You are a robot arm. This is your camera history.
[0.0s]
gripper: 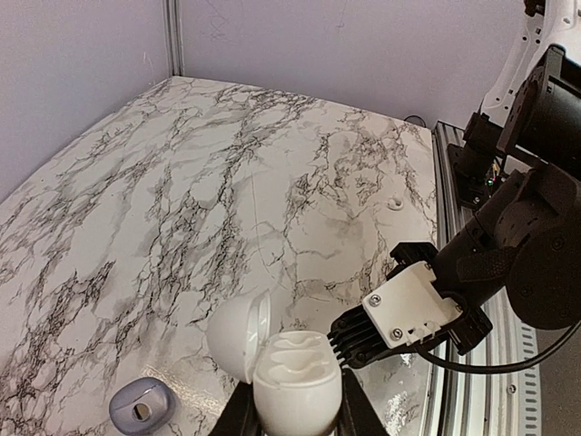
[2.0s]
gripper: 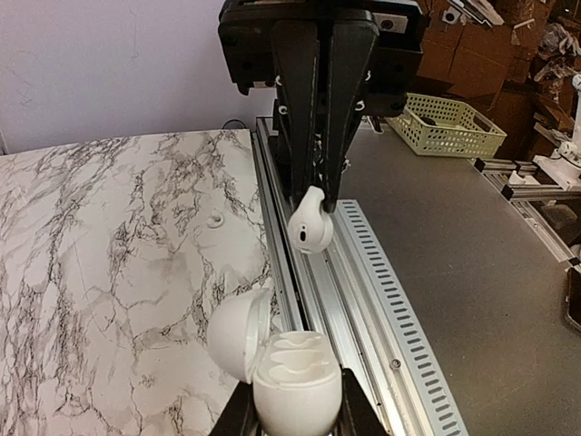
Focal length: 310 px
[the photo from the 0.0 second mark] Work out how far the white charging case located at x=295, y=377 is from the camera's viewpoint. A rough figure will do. 7 centimeters.
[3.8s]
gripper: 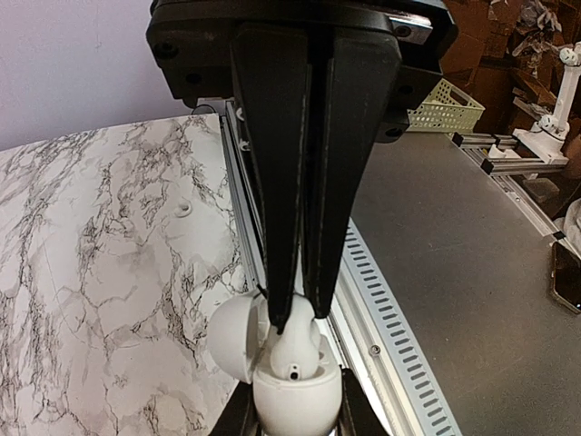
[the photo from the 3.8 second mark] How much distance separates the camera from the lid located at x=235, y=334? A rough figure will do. 8 centimeters.
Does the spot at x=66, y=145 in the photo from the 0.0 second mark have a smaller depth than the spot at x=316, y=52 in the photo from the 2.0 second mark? No.
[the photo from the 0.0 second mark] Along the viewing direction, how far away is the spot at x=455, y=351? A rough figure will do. 29 centimeters.
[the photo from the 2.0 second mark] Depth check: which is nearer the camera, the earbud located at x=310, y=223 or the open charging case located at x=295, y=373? The open charging case.
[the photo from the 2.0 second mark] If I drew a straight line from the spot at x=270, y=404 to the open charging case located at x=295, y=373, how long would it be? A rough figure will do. 1 centimeter.
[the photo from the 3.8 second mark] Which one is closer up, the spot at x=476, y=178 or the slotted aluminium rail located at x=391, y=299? The slotted aluminium rail located at x=391, y=299.
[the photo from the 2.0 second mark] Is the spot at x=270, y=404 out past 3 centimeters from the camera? Yes.
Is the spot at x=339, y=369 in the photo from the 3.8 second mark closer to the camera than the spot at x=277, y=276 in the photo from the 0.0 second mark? Yes.
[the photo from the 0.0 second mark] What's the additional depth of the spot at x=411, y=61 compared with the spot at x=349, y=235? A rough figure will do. 20 centimeters.
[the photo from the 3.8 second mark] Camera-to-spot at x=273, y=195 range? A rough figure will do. 7 centimeters.
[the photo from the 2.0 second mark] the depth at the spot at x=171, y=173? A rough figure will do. 51 centimeters.
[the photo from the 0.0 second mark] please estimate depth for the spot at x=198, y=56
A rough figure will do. 74 centimeters.
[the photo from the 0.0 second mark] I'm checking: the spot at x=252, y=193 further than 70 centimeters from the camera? No.
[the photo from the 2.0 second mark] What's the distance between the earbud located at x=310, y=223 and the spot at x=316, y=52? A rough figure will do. 7 centimeters.
